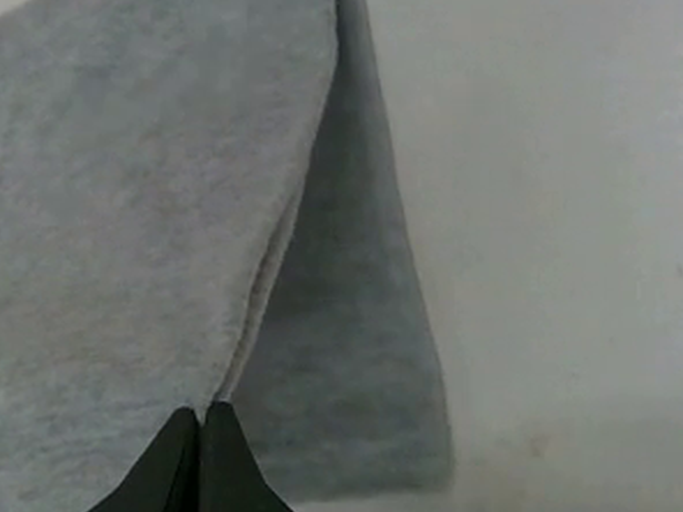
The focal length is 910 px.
Next: the point at (74, 26) or the point at (638, 497), which is closer to the camera? Answer: point at (638, 497)
Judging from the image, how far is the point at (176, 254) from the point at (199, 273) (centimeters)? Answer: 1.2
Distance of the point at (181, 222) from the lens (centimeters)? Answer: 25.5
